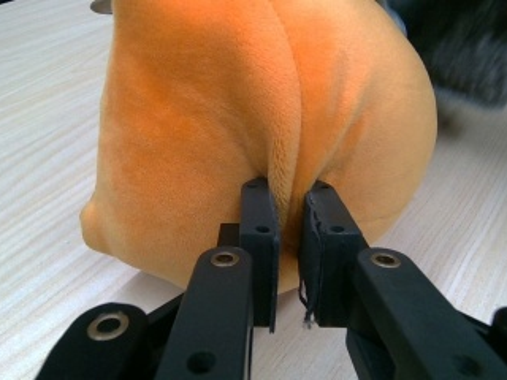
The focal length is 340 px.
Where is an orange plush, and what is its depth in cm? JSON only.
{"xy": [268, 102], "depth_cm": 8.9}
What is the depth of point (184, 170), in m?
0.100
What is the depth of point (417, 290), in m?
0.062
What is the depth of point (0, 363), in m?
0.134
